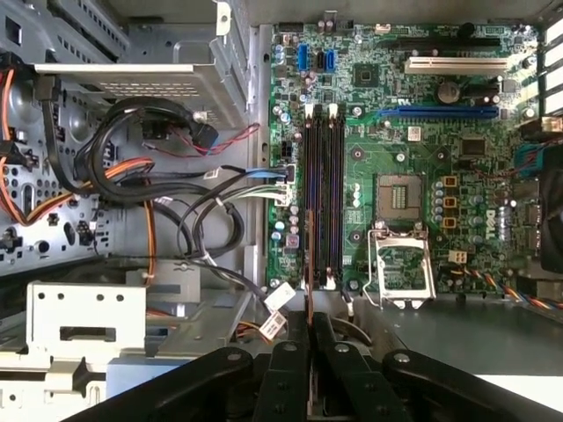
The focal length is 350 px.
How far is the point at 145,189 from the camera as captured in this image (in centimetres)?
25.7

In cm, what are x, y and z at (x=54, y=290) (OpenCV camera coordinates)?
(-11.4, 3.8, 17.2)

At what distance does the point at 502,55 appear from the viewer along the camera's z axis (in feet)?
1.021

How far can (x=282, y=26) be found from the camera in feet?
1.023

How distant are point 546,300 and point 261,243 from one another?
9.55 inches

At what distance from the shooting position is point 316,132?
1.009 feet

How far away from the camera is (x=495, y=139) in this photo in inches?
12.32

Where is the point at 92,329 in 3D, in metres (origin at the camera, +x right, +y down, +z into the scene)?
(-0.096, 0.058, 0.175)

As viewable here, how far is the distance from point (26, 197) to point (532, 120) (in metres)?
0.409

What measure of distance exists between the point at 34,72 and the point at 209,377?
0.643 ft

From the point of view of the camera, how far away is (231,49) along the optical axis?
22.0 centimetres

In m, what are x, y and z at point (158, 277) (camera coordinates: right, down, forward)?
(-0.097, 0.049, 0.273)

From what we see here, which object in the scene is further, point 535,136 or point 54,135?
point 535,136

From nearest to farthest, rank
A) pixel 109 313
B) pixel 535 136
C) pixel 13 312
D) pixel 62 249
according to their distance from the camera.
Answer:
1. pixel 109 313
2. pixel 13 312
3. pixel 62 249
4. pixel 535 136

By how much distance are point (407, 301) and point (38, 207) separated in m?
0.285

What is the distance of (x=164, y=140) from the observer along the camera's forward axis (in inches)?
12.77

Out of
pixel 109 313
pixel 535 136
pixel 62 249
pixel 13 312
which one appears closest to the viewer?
pixel 109 313

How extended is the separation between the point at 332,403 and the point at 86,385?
5.48 inches

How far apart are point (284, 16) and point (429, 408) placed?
1.036 ft

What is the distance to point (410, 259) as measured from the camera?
1.031 feet

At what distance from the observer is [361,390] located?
0.085 metres

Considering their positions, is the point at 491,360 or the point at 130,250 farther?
the point at 130,250

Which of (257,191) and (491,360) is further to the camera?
(257,191)
